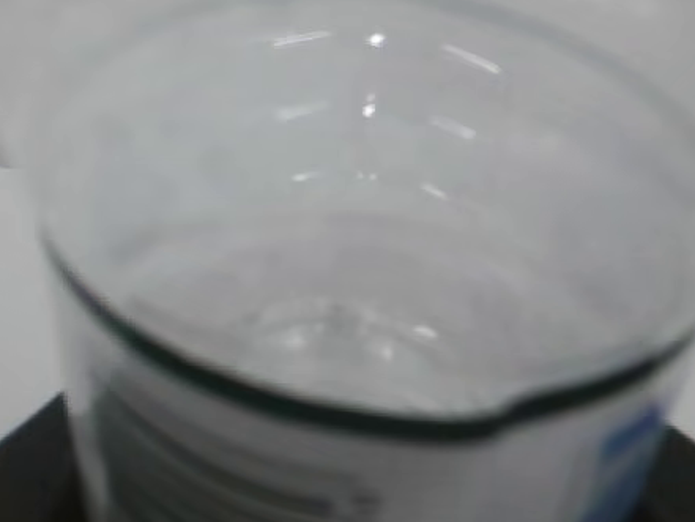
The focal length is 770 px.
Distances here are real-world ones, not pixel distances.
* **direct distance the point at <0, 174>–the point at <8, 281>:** 0.083 meters
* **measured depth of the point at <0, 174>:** 0.397 meters
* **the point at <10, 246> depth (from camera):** 0.358 meters
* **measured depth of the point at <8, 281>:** 0.342 meters
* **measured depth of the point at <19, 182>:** 0.392 meters
